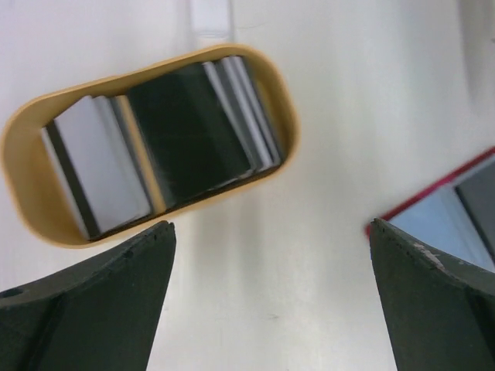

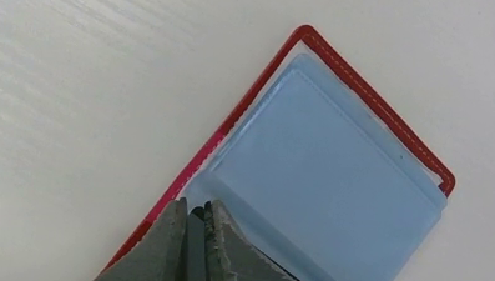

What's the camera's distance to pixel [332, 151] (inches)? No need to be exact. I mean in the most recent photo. 9
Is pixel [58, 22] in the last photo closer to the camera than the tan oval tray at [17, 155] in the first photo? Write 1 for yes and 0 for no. 1
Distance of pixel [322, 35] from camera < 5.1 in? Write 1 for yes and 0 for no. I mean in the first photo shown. 0
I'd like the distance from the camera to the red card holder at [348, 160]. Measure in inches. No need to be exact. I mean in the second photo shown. 9
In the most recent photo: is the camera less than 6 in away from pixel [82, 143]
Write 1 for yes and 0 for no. 0
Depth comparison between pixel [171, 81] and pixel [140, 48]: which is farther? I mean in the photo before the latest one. pixel [140, 48]
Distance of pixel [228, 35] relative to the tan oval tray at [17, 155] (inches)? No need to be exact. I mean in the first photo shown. 7
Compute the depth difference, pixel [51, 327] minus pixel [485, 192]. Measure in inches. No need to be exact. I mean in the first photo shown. -8
